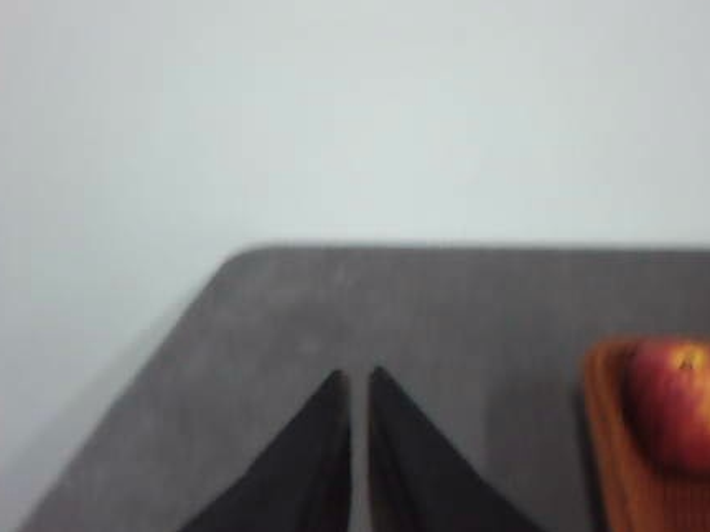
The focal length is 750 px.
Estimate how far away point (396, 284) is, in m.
0.738
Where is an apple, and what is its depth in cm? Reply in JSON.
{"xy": [689, 396], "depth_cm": 42.3}
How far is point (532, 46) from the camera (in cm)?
70.7
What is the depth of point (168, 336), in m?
0.667
